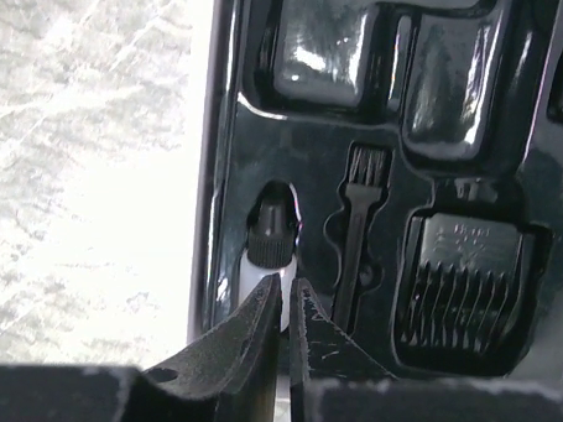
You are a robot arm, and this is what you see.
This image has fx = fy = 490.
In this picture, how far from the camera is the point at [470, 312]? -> 17.8 centimetres
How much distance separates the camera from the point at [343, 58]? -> 19.9 centimetres
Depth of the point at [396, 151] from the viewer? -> 16.7 centimetres
